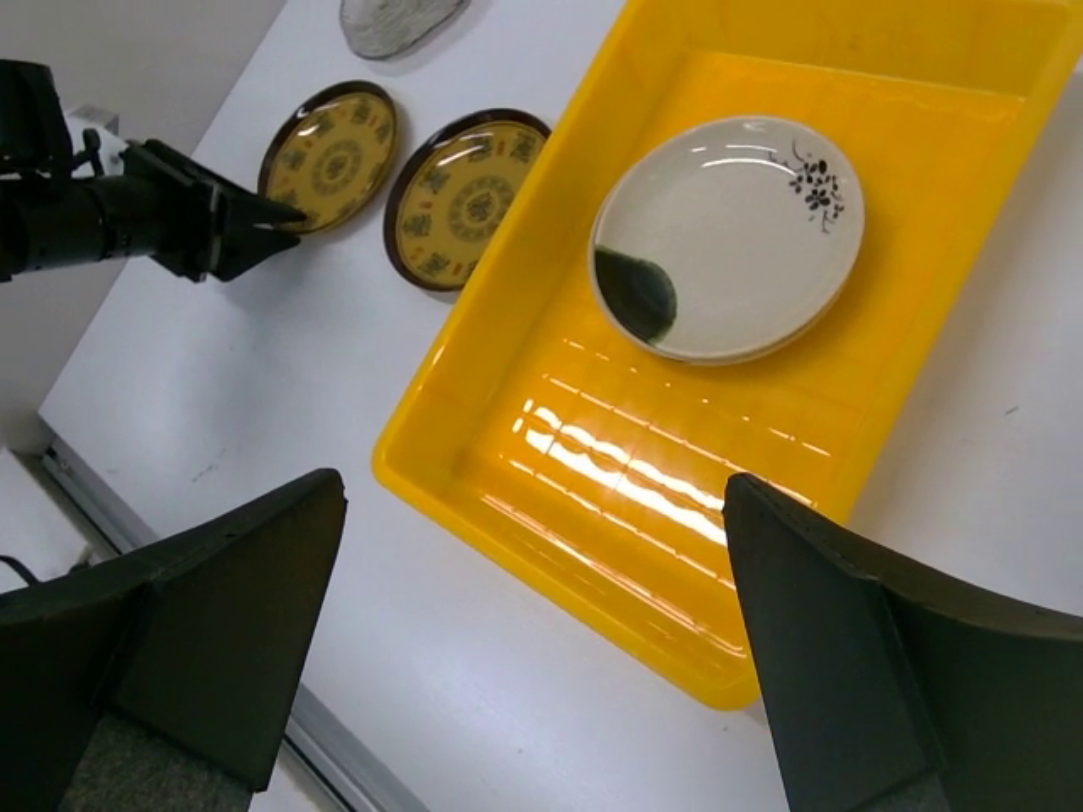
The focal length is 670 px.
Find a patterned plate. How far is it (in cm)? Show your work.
Position in the image: (452, 193)
Opposite edges: (405, 276), (500, 110)
Apparent size = sqrt((500 - 405)**2 + (276 - 110)**2) = 191 px
Actual size ~ 14.5 cm
Depth = focal length * actual size / apparent size = 670 * 14.5 / 191 = 50.9 cm
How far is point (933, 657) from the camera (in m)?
0.066
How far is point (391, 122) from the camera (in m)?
0.552
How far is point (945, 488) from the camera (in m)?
0.320
